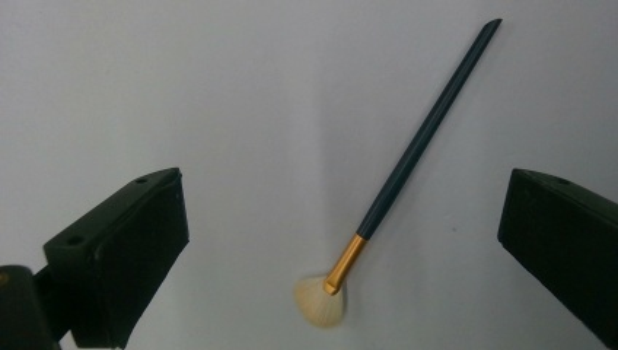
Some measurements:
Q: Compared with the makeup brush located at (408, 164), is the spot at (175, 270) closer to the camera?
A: no
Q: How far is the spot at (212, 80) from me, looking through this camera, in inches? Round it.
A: Estimated at 7 inches.
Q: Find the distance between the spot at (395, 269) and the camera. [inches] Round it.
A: Close to 6 inches.
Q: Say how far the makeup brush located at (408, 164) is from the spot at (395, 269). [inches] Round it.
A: Somewhere around 2 inches.
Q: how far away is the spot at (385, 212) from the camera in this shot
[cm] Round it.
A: I'd estimate 16 centimeters.
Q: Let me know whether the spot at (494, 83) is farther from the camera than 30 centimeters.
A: no
